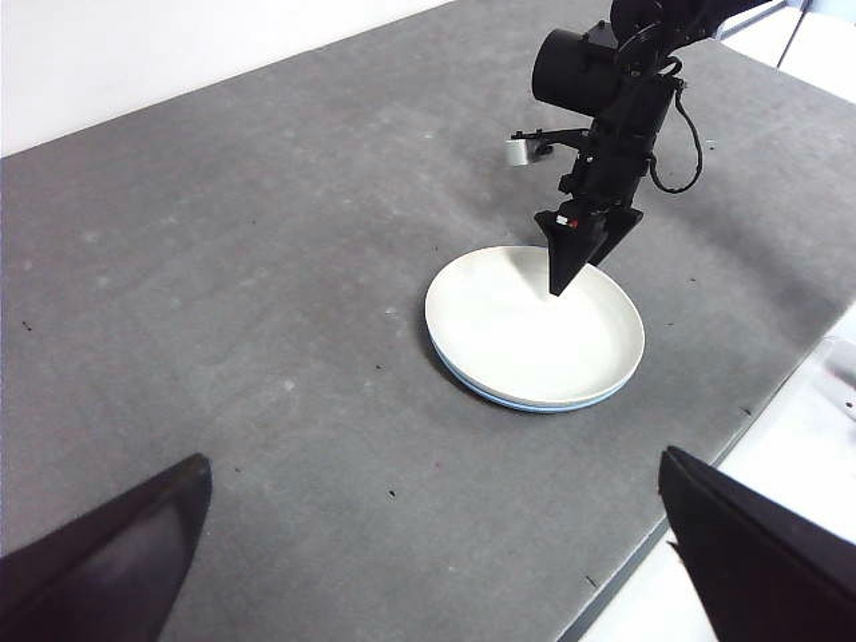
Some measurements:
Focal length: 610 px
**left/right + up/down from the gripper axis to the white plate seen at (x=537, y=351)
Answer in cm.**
9 cm to the right / 15 cm down

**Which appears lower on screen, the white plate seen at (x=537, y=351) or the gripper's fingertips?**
the gripper's fingertips

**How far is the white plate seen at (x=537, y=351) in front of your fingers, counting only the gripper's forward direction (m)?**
0.41 m

